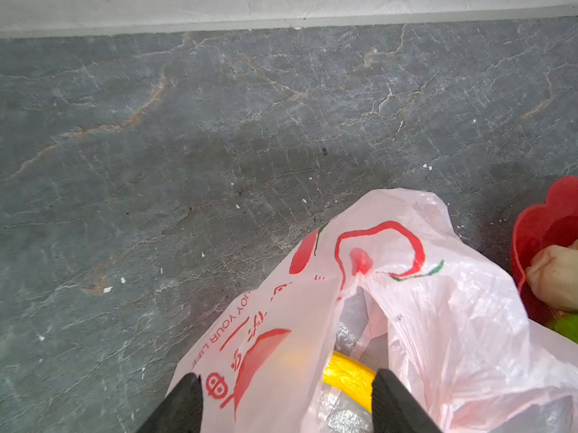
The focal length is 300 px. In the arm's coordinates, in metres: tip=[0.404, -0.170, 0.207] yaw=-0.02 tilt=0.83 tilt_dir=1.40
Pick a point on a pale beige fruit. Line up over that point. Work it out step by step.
Pale beige fruit: pixel (567, 274)
Where the gripper would land: (251, 358)
Error right in the picture ~ 0.310 m
Error up in the picture ~ 0.069 m
Picture right, in the arm's axes = (cos(yaw), sin(yaw)) = (cos(-0.02), sin(-0.02)) = (1.000, -0.020)
Picture up, in the arm's axes = (-sin(yaw), cos(yaw)) = (0.020, 1.000)
Move = error right * picture right + error up * picture up = 0.310 * (1.000, -0.020) + 0.069 * (0.020, 1.000) = (0.311, 0.063) m
New position = tip + move = (0.404, -0.170) + (0.311, 0.063) = (0.715, -0.107) m
Length of the move = sqrt(0.311**2 + 0.063**2) = 0.317 m
Lined up before the move (within 0.02 m)? 0.317 >= 0.02, so no
